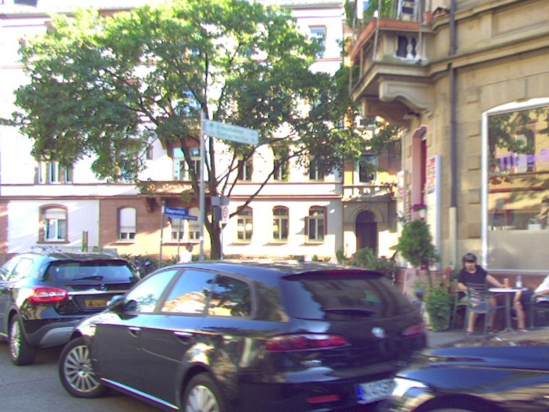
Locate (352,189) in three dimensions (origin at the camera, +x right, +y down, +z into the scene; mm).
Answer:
(5038, -1040, 35814)

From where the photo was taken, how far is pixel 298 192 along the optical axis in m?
36.9

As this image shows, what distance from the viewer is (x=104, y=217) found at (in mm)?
39952

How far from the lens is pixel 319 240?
37.0 metres

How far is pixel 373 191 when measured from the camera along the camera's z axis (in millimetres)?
35527

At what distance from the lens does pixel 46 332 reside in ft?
25.2

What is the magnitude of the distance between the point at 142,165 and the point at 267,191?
7698mm

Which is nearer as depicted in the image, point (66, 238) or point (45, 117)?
point (45, 117)

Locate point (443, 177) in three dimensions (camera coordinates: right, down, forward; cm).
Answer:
(312, -52, 1009)

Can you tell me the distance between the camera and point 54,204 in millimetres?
41053

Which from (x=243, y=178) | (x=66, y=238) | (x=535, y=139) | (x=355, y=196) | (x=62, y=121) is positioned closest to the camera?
(x=535, y=139)

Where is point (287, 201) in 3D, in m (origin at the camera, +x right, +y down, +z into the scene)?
(0.96, -0.27, 36.91)

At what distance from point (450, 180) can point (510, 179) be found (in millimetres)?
1325

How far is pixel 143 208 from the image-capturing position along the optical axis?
128ft

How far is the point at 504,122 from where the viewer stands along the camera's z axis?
11131 mm

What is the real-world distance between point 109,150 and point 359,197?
1466cm

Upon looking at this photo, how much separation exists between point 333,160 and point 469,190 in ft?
47.9

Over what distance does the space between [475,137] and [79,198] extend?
35098 millimetres

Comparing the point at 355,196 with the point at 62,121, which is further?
the point at 355,196

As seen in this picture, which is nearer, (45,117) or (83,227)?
(45,117)

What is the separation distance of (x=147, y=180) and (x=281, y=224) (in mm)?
9326

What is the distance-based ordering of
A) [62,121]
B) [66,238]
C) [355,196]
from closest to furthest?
[62,121], [355,196], [66,238]

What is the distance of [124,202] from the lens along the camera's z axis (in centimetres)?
3964
